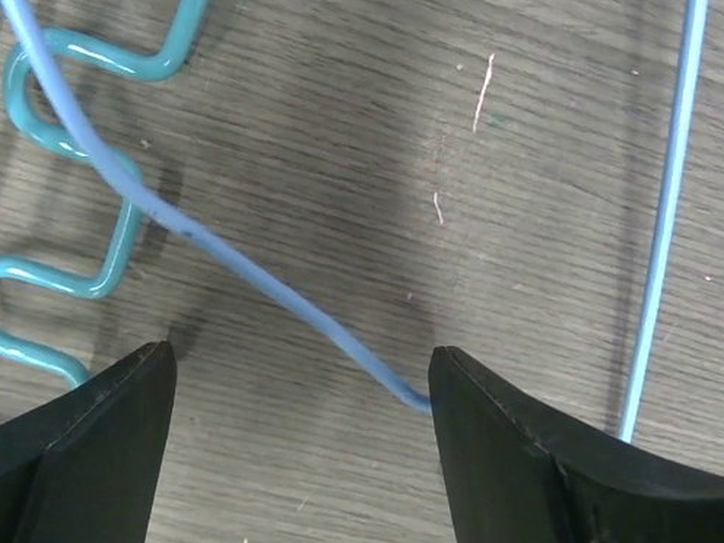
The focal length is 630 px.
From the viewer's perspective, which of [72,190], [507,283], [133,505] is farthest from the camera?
[507,283]

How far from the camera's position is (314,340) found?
0.155 metres

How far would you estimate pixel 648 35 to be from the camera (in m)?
0.141

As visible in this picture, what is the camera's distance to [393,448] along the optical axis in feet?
0.554

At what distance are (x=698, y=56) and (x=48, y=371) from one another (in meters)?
0.165

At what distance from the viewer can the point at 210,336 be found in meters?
0.150

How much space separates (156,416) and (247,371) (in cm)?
3.0

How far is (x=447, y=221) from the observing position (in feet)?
0.488

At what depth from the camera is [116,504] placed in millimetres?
102

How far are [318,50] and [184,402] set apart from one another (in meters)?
0.090

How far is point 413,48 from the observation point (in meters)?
0.134

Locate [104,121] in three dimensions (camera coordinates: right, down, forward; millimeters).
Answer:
(-55, -32, 130)

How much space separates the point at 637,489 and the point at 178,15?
10.7 centimetres

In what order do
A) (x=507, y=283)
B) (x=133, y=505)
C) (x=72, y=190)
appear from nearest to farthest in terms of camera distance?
(x=133, y=505) < (x=72, y=190) < (x=507, y=283)

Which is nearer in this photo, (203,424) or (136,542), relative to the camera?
(136,542)

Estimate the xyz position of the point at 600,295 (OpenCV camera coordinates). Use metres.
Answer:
(0.059, 0.006, 0.161)

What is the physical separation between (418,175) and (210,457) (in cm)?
8.9

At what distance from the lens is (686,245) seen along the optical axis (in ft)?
0.523

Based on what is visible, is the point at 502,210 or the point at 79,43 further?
the point at 502,210

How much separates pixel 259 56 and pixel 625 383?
12.4cm

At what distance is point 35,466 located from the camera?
0.074m

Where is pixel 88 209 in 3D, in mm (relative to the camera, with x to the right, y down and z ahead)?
(-61, -14, 136)
